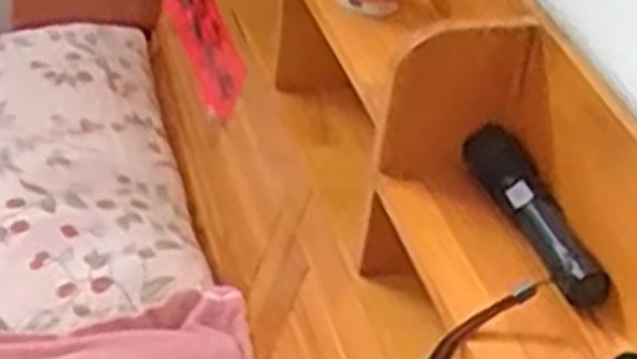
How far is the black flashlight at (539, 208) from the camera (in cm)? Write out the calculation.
Endpoints: (474, 130), (605, 302)
True size ≈ 15.6 cm
Size in pixels = √((605 − 474)² + (302 − 130)²) = 216 px
Focal length ≈ 1130 px
Distance = focal length × true size / size in pixels = 1130 × 15.6 / 216 = 81.6 cm
